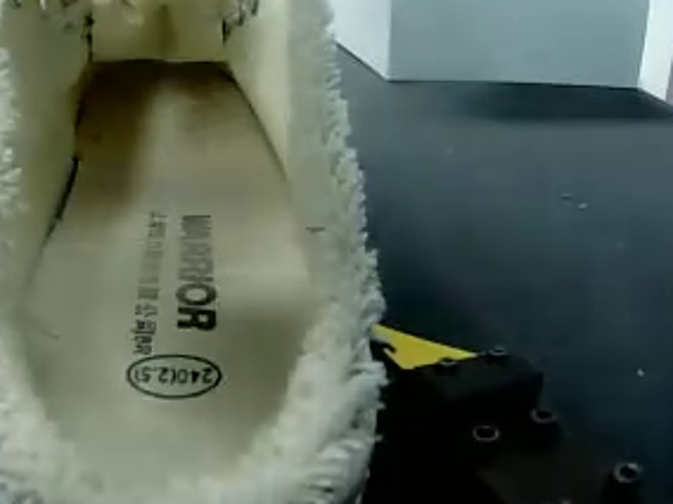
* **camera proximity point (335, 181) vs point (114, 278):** point (335, 181)
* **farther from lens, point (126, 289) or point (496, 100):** point (496, 100)
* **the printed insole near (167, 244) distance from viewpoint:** 12.1 centimeters
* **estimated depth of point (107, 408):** 8.0 centimeters
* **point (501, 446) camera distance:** 7.3 centimeters
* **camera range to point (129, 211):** 12.9 centimeters
